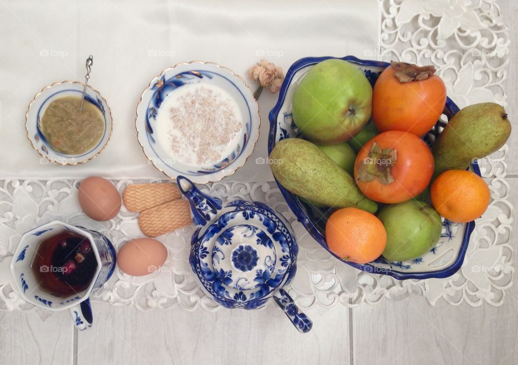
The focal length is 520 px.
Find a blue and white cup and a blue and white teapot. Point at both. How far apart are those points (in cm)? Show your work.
Blue and white cup: pixel (50, 299), depth ≈ 56.3 cm
Blue and white teapot: pixel (242, 252), depth ≈ 53.1 cm
Difference across the image ≈ 21.4 cm
Depth difference = 56.3 - 53.1 = 3.2 cm
Straight-line distance = √(difference across the image² + depth difference²) = √(21.4² + 3.2²) = 21.6 cm
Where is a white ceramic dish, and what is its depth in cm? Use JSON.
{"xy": [173, 85], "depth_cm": 61.2}
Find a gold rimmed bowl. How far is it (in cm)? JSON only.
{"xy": [45, 103], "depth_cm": 61.4}
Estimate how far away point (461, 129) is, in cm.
50.8
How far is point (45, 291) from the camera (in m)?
0.571
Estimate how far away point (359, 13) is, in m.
0.637
